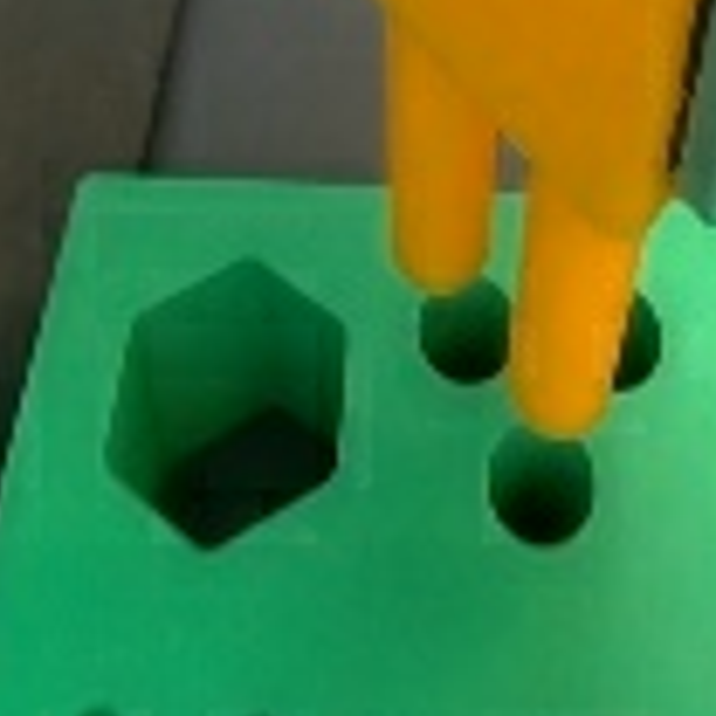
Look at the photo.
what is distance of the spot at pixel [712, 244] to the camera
241mm
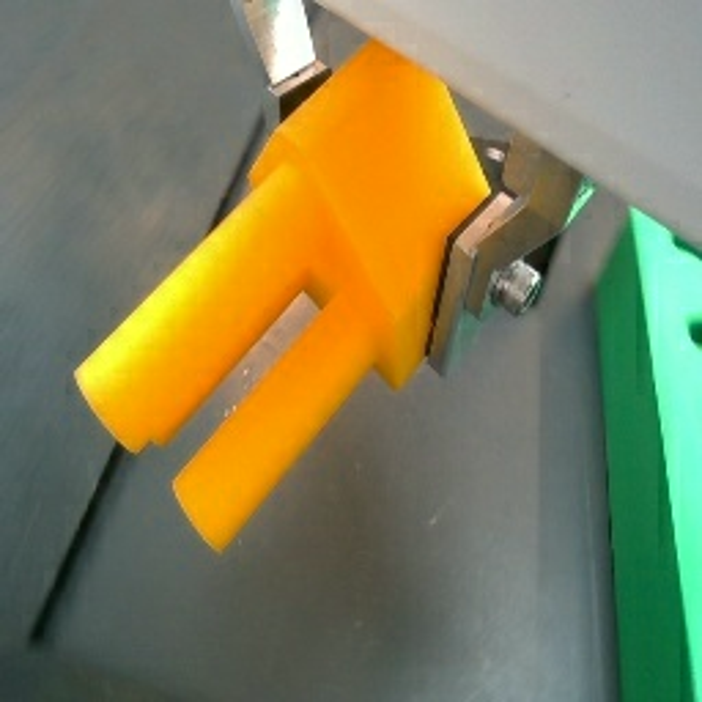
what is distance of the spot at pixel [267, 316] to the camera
114mm
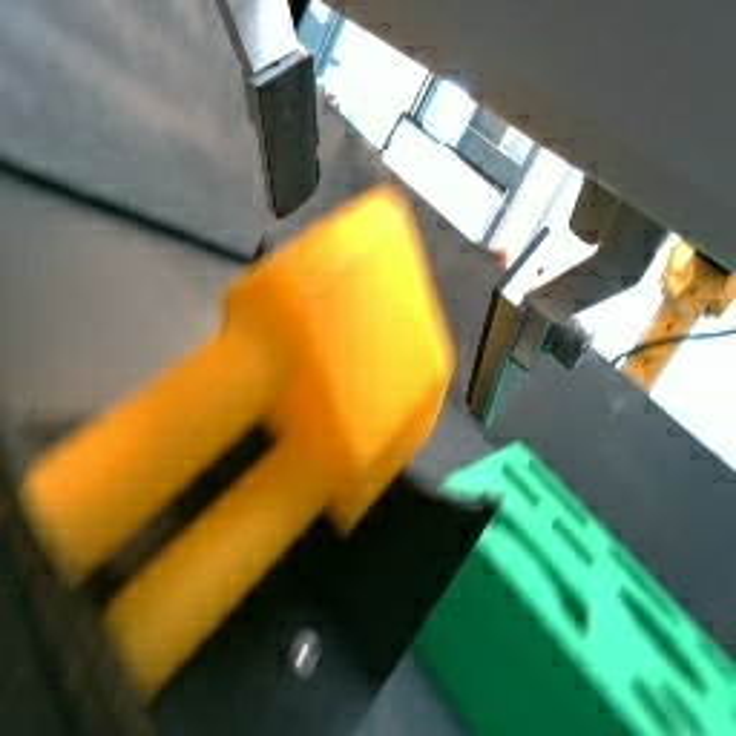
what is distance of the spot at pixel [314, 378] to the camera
110mm
